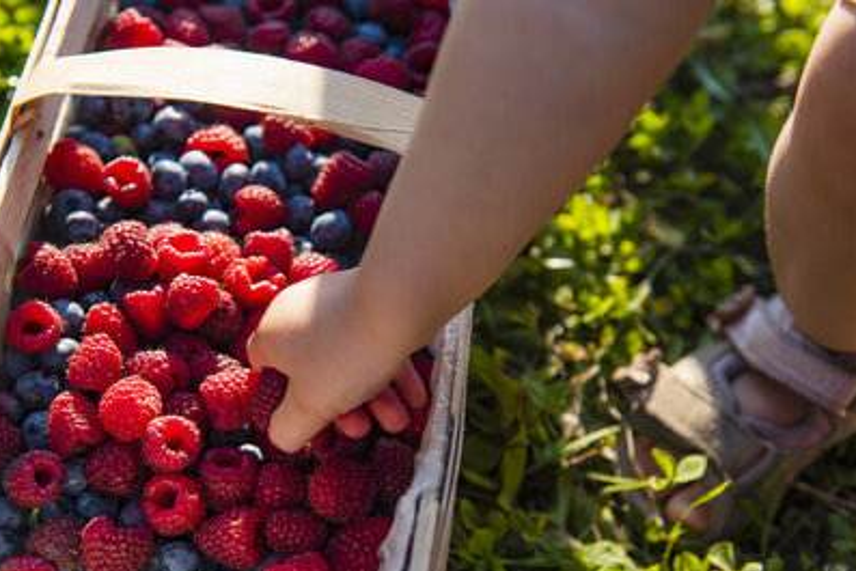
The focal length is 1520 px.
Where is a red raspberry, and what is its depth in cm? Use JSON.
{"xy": [115, 554], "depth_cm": 48.2}
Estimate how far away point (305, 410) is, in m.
0.467
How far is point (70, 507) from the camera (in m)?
0.507
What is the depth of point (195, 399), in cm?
51.8
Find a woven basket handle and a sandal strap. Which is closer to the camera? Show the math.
Woven basket handle: pixel (233, 87), depth ≈ 49.1 cm
Sandal strap: pixel (794, 358), depth ≈ 60.5 cm
Depths: 49.1 < 60.5
Closer to the camera: woven basket handle
